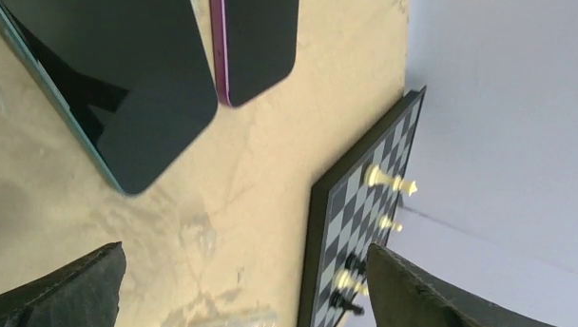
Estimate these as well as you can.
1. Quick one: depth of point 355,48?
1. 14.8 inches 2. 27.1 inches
1
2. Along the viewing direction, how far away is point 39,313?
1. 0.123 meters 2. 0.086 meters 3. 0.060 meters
2
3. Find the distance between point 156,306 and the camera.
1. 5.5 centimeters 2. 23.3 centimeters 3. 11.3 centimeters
2
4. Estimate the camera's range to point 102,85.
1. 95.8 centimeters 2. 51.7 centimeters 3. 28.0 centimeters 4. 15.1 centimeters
4
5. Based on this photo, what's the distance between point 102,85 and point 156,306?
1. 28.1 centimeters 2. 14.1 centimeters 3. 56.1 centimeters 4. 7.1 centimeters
2
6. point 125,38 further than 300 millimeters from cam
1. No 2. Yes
1
